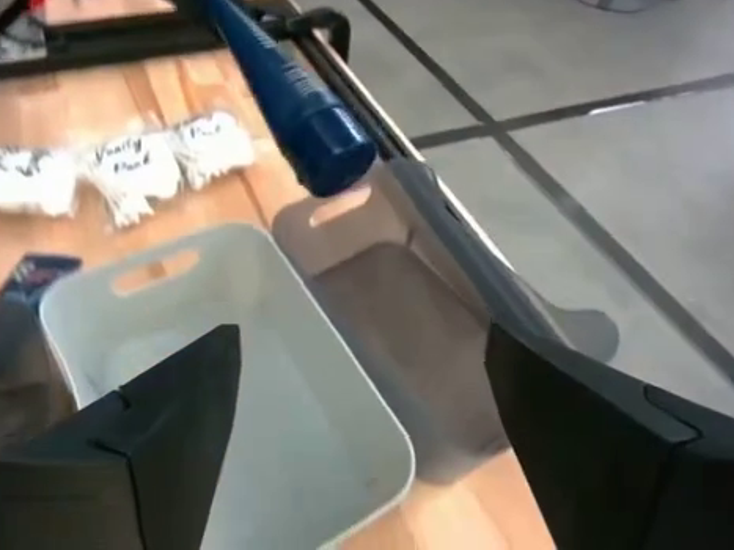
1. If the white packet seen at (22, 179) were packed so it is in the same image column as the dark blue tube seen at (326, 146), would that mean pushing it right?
yes
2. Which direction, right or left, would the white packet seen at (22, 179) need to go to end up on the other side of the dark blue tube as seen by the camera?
right
